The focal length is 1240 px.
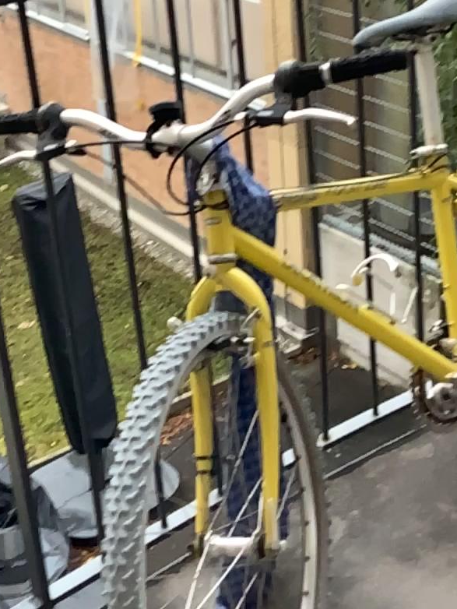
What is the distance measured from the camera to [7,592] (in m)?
1.94

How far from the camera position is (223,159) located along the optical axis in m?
1.71

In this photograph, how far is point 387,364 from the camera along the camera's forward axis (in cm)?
230

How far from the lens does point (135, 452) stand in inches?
57.6

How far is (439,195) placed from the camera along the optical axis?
2.08 m

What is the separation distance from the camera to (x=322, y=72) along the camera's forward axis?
1561 mm

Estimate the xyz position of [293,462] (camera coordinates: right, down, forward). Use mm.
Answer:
(99, 240, 1900)

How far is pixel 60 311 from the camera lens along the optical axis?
1.78 meters

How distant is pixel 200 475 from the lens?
1813 millimetres

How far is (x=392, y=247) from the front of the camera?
2.25 m

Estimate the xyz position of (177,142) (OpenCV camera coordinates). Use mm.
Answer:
(-70, -220, 1670)

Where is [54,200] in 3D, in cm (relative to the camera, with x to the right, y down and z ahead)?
(-24, -15, 173)
